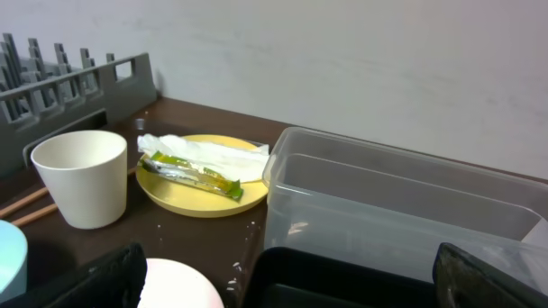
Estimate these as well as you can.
(1) After going 10 centimeters forward, am I still short of the grey dish rack located at (60,98)? Return a boolean.
Solution: True
(2) how far forward must the claw go to be level with the yellow plate located at (187,201)
Solution: Around 23.4 centimeters forward.
(3) Can you tell me the distance from the gripper's fingers to the light blue bowl located at (16,262)?
Solution: About 25.4 centimeters.
(4) Looking at the image, how far left or right of the fingertips is the yellow plate located at (187,201)?
Solution: That's 12.3 centimeters left.
(5) Is the grey dish rack located at (60,98) on the gripper's right or left side?
Solution: Looks like left.
